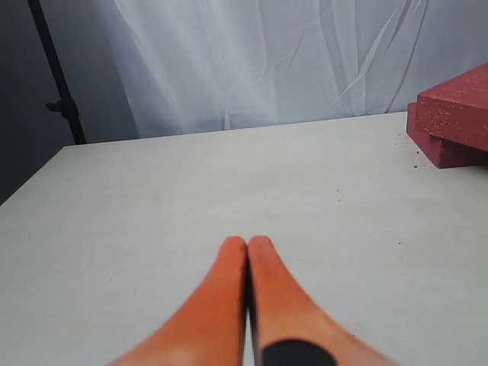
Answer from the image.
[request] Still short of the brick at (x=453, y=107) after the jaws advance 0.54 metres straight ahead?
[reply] nope
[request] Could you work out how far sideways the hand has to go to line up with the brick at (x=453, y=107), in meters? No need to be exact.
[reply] right: 0.25 metres
